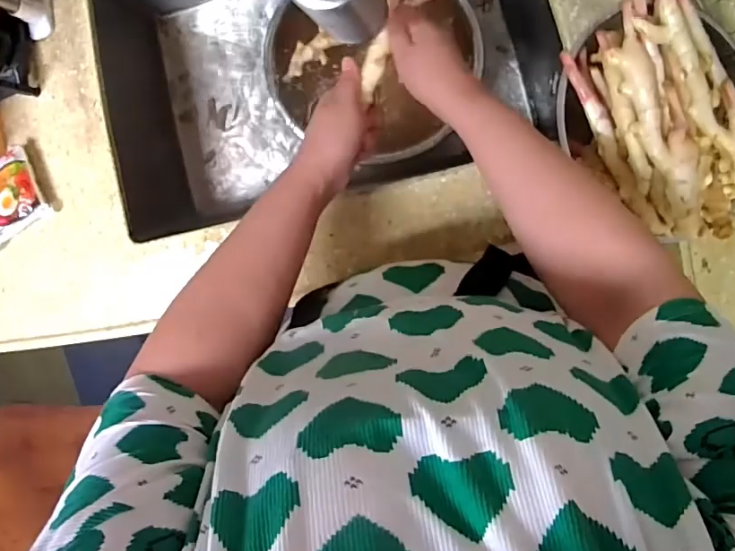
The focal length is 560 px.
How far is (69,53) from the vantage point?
0.592 metres

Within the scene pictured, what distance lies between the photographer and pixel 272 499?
233 millimetres

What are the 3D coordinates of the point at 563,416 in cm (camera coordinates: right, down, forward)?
(9.2, 7.1, 24.9)

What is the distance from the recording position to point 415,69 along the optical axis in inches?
18.93

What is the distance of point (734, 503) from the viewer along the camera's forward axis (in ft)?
0.626

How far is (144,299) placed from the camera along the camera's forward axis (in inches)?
25.35

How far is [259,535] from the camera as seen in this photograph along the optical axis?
0.717 feet

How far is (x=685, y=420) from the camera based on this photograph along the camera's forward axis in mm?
243

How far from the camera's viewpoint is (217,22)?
3.167 ft

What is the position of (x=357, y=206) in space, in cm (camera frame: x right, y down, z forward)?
(-1.1, -7.5, 60.4)

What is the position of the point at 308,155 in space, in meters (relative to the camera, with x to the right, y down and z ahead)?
(-0.052, -0.105, 0.479)

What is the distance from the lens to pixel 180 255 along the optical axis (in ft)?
2.073
